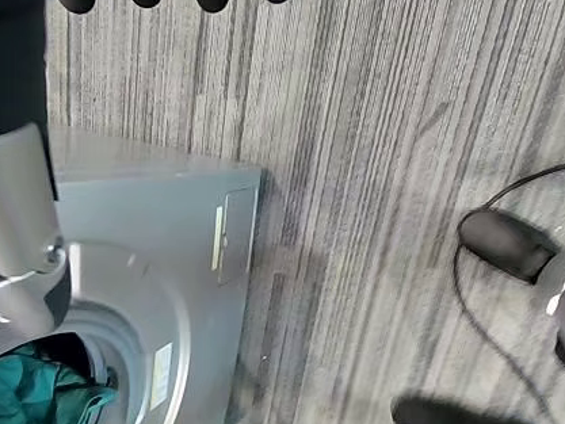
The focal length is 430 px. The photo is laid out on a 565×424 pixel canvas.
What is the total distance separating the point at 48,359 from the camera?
1.454ft

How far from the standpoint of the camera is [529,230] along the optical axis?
553mm

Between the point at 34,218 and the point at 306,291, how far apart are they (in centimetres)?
63.9

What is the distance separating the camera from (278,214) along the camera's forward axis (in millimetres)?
689

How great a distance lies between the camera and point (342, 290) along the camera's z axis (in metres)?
0.66

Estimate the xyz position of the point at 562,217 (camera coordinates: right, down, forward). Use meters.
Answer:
(0.339, 0.010, 0.564)

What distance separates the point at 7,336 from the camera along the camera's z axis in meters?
0.30

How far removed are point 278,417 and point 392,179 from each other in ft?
1.48

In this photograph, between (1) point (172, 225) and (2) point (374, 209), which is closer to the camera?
(1) point (172, 225)

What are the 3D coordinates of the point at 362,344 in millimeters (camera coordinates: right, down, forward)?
(124, 207, 664)

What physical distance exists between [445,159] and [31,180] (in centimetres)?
60.5

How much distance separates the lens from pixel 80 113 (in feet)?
2.90

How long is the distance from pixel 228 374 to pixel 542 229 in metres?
0.50

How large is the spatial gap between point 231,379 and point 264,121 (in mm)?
444

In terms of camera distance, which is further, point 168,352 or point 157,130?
point 157,130

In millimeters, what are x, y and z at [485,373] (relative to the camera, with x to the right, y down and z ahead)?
(283, 227, 611)

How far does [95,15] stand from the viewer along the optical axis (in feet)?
2.79

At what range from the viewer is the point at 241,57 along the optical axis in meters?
0.71

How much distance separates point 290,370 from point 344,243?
0.804 feet

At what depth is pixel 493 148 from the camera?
59.0 cm
